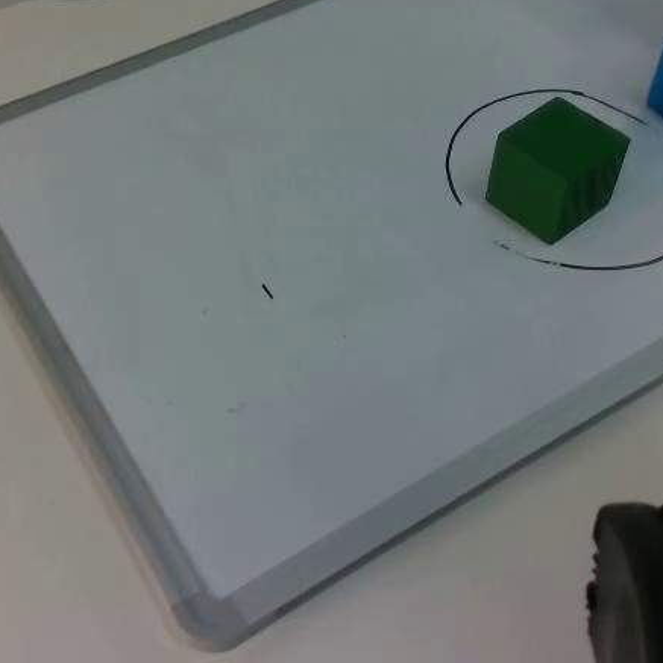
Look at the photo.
Find the true width of the green cube. Use a full sentence. -> From the image, the width of the green cube is estimated at 2.9 inches.
